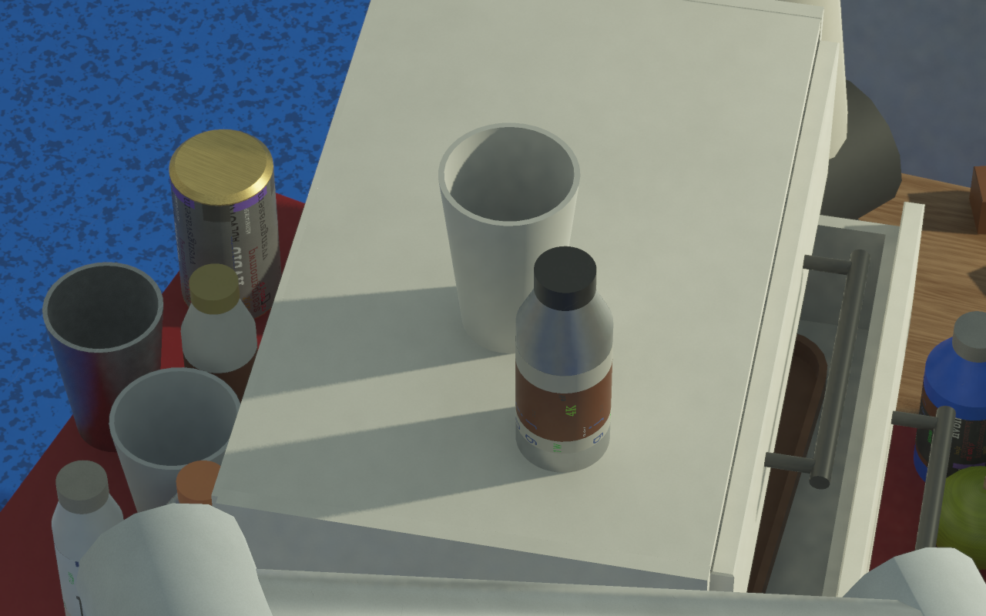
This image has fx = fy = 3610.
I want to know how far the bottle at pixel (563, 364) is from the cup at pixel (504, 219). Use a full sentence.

The actual distance between the bottle at pixel (563, 364) and the cup at pixel (504, 219) is close to 0.14 meters.

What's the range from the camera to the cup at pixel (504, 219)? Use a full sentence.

The range from the camera to the cup at pixel (504, 219) is 1.85 meters.

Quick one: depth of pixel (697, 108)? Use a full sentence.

The camera sees pixel (697, 108) at a depth of 1.96 meters.

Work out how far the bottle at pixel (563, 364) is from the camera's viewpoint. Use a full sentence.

Along the camera's viewing axis, the bottle at pixel (563, 364) is 1.73 meters out.

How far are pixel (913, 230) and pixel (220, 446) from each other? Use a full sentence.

The straight-line distance between pixel (913, 230) and pixel (220, 446) is 0.45 meters.

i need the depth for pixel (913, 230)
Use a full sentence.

Relative to the camera, pixel (913, 230) sits at a depth of 2.08 meters.

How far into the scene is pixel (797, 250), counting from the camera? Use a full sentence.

Pixel (797, 250) has a depth from the camera of 1.91 meters.

